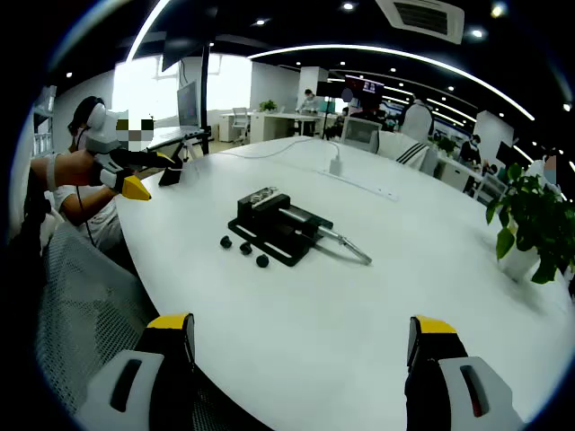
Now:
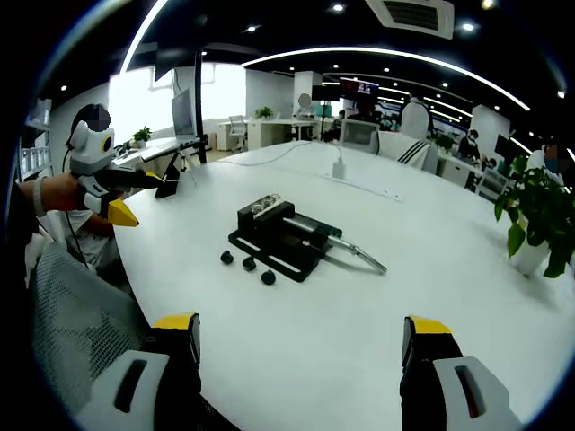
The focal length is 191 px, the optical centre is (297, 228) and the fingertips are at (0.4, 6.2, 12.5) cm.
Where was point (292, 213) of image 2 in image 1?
[287, 204]
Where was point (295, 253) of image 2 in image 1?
[288, 241]
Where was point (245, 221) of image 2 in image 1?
[244, 210]
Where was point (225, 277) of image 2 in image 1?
[223, 261]
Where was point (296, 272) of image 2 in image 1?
[288, 257]
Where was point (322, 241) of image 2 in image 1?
[313, 230]
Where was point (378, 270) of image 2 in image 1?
[364, 261]
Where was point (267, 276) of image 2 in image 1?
[261, 260]
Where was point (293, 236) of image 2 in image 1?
[287, 225]
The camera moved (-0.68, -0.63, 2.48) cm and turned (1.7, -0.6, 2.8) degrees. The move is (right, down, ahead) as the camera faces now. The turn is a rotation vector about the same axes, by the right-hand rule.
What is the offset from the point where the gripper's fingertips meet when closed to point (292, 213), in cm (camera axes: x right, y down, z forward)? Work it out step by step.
Same point in image 1: (287, 204)
Lens distortion: small
Corrected for the turn = (287, 204) rotated by (-1.7, 0.6, -2.8) degrees = (288, 210)
Shift in x = 288 - 292 = -4 px, too small to triangulate
Estimated depth: about 32.9 cm
Right of the camera = (x - centre x) * depth / focal length = (292 - 297) * 32.9 / 191 = -0.9 cm
Down from the camera = (y - centre y) * depth / focal length = (213 - 228) * 32.9 / 191 = -2.6 cm
Offset = (right, down, depth) - fingertips = (-0.9, -2.6, 32.9) - (0.4, 6.2, 12.5) = (-1.3, -8.8, 20.4) cm
Between the fingers? no
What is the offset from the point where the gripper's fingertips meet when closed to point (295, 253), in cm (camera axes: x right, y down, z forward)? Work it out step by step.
Same point in image 1: (288, 241)
Lens distortion: small
Corrected for the turn = (288, 241) rotated by (-1.7, 0.6, -2.8) degrees = (291, 247)
Shift in y = 247 - 253 = -6 px, too small to triangulate
Estimated depth: about 26.5 cm
Right of the camera: about -0.4 cm
Down from the camera: about 3.6 cm
Offset = (right, down, depth) - fingertips = (-0.4, 3.6, 26.5) - (0.4, 6.2, 12.5) = (-0.8, -2.6, 14.0) cm
Between the fingers? no
